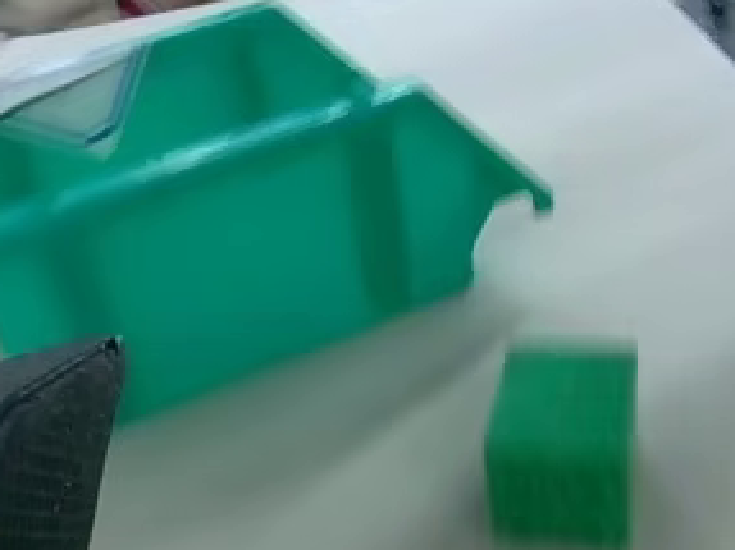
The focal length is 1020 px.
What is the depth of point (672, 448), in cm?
25.7
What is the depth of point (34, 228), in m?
0.255
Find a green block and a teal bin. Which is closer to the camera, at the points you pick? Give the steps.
Green block: pixel (564, 438), depth: about 22.3 cm
Teal bin: pixel (213, 200), depth: about 26.7 cm
Comparison: 22.3 < 26.7
Answer: green block
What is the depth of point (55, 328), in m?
0.275
